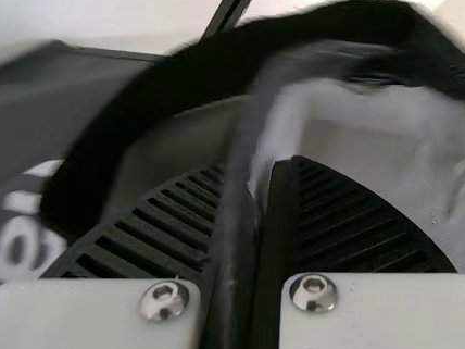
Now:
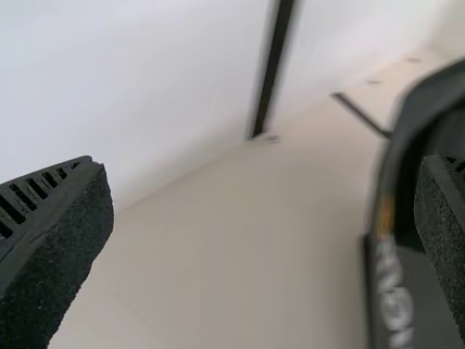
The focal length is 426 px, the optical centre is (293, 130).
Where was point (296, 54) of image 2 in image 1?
out of view
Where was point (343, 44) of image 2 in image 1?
out of view
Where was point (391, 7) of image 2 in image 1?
out of view
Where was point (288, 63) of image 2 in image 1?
out of view
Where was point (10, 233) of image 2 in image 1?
on the gripper
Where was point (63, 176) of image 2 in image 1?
on the gripper
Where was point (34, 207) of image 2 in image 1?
on the gripper
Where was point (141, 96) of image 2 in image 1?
out of view
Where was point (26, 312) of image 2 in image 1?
on the gripper
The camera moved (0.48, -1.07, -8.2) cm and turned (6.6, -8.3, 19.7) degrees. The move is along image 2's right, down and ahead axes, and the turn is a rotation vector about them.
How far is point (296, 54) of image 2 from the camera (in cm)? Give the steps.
In image 1: out of view, so can't triangulate
Depth by eye ≈ 57.6 cm
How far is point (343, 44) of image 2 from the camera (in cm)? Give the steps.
In image 1: out of view, so can't triangulate
Depth by eye ≈ 65.1 cm
